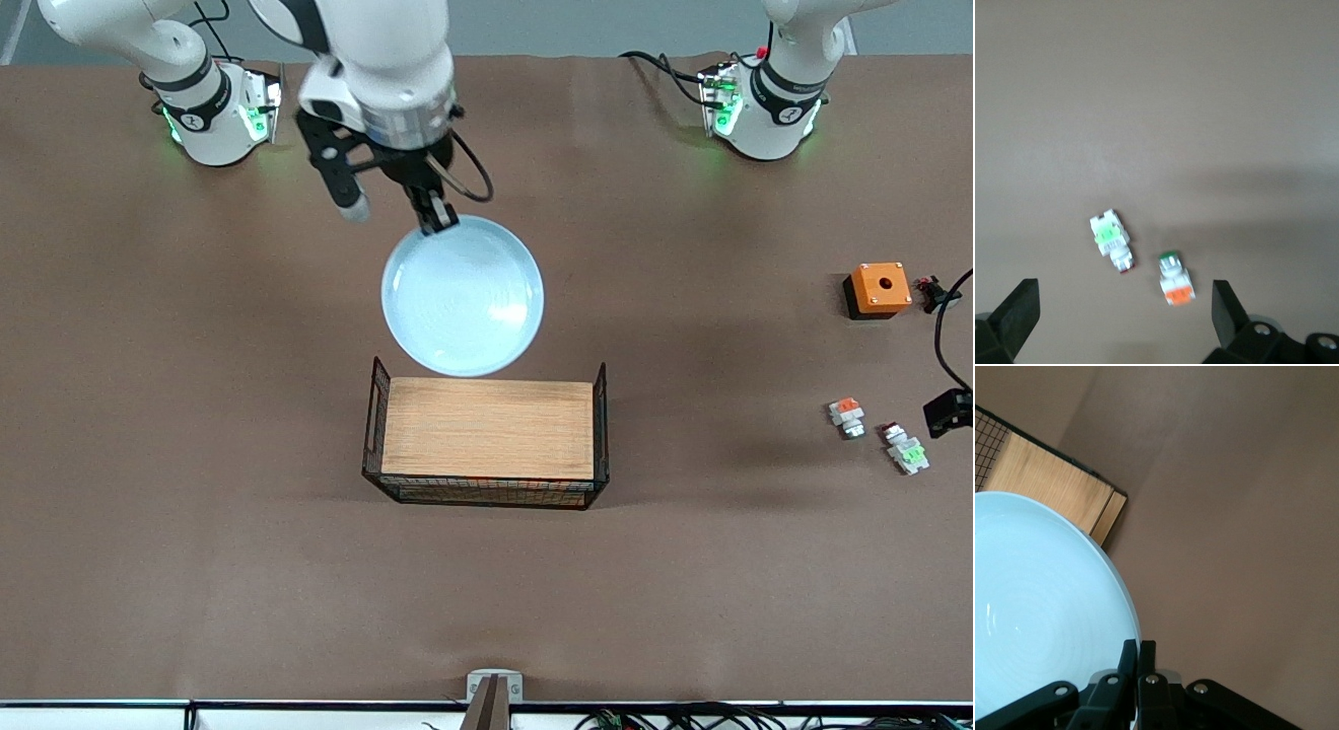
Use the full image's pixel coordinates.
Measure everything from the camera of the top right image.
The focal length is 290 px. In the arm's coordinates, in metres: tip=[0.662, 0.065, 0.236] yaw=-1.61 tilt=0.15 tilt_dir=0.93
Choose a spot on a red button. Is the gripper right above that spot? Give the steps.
Red button: pixel (1110, 239)
Where the gripper would land: (1159, 228)
Gap right in the picture ≈ -0.064 m
Gap up in the picture ≈ -0.011 m
Picture right, in the arm's axes = (cos(yaw), sin(yaw)) = (cos(-1.61), sin(-1.61)) = (-0.039, -0.999)
Picture up, in the arm's axes = (-sin(yaw), cos(yaw)) = (0.999, -0.039)
Move = gap right · picture right + gap up · picture up = -0.064 · (-0.039, -0.999) + (-0.011) · (0.999, -0.039) = (-0.008, 0.064) m
Goal = tip + move = (0.662, 0.065) + (-0.008, 0.064) = (0.654, 0.129) m
Distance to move = √((-0.008)² + 0.064²) = 0.064 m
Lined up (within 0.02 m)? 0.064 ≥ 0.02, so no
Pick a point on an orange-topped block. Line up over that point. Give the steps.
Orange-topped block: pixel (1176, 280)
Where the gripper would land: (1159, 228)
Gap right in the picture ≈ 0.022 m
Gap up in the picture ≈ -0.063 m
Picture right, in the arm's axes = (cos(yaw), sin(yaw)) = (cos(-1.61), sin(-1.61)) = (-0.039, -0.999)
Picture up, in the arm's axes = (-sin(yaw), cos(yaw)) = (0.999, -0.039)
Move = gap right · picture right + gap up · picture up = 0.022 · (-0.039, -0.999) + (-0.063) · (0.999, -0.039) = (-0.064, -0.020) m
Goal = tip + move = (0.662, 0.065) + (-0.064, -0.020) = (0.598, 0.045) m
Distance to move = √((-0.064)² + (-0.020)²) = 0.067 m
Lined up before the move (within 0.02 m)? 0.067 ≥ 0.02, so no
